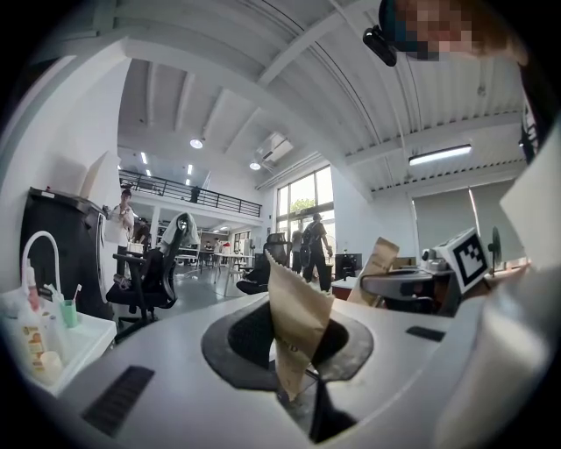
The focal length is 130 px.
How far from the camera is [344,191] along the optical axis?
13.722 ft

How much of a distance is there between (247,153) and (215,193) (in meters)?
2.577

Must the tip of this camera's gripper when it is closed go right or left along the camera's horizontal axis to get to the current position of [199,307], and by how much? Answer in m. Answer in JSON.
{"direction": "left", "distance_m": 1.195}

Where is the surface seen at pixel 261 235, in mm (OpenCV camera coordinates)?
(-1031, 576, 6677)

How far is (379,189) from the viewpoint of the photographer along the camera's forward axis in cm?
333.3

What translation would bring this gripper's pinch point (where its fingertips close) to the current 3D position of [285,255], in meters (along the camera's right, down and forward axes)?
(0.041, 0.381, 1.681)

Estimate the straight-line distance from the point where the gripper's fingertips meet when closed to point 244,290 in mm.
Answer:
1556

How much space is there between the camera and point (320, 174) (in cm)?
528.4

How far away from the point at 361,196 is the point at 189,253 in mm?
7137

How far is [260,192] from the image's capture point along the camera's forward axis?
299.78 inches

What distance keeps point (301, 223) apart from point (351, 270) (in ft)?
9.720

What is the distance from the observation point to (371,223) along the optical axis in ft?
11.289

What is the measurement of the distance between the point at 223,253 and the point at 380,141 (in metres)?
3.738

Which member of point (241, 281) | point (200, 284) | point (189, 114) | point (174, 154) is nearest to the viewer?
point (241, 281)

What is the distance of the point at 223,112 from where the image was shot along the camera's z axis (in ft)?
13.246

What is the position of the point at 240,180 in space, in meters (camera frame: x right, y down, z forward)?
(-2.263, -2.427, 6.873)

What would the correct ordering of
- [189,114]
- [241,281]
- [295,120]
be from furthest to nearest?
[189,114], [241,281], [295,120]

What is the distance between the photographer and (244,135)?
201.12 inches

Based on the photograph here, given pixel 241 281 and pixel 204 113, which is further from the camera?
pixel 204 113

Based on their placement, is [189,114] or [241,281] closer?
[241,281]

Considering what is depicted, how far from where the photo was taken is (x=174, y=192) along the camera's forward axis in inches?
191.28

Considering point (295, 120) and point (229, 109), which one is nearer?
point (295, 120)

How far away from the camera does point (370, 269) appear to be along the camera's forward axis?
0.180 m

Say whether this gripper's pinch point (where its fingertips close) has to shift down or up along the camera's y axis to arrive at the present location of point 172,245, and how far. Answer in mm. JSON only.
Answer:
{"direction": "down", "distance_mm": 118}

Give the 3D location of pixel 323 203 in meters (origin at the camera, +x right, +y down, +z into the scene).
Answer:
(1.634, -0.792, 4.954)

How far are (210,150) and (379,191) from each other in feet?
24.267

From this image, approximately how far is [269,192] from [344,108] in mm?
5770
